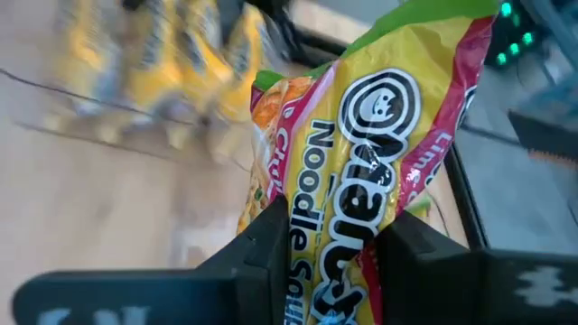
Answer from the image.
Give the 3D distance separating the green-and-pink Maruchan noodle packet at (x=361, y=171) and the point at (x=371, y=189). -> 0.5 centimetres.
